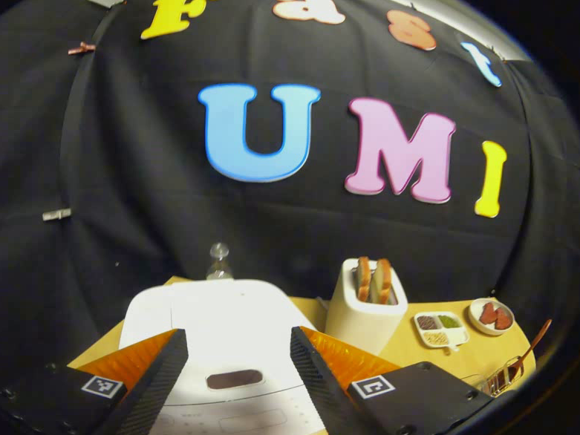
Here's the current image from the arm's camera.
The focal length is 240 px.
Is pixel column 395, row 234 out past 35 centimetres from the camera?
yes
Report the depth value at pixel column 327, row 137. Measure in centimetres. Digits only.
58.5
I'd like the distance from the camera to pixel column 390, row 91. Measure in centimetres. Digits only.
54.6
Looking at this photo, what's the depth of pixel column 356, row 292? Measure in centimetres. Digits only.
40.6
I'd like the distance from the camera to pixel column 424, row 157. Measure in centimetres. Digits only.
58.0
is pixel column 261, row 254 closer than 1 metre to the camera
yes
